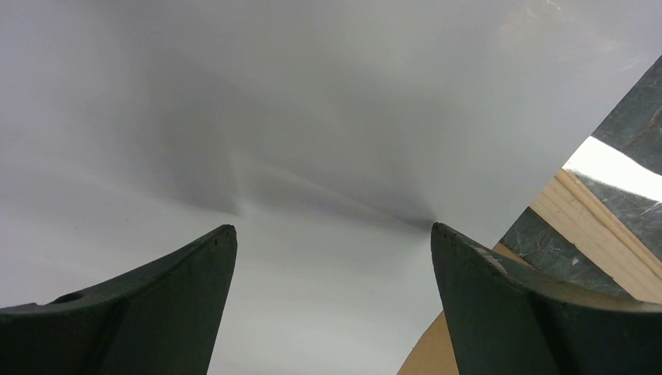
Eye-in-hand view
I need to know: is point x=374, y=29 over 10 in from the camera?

No.

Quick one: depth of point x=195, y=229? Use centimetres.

Roughly 17.6 cm.

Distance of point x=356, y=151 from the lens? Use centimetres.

Roughly 14.1 cm.

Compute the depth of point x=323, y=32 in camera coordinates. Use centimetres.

Roughly 11.2 cm.

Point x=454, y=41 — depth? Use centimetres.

Roughly 11.5 cm.

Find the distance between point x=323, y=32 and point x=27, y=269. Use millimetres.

Roughly 225 mm.

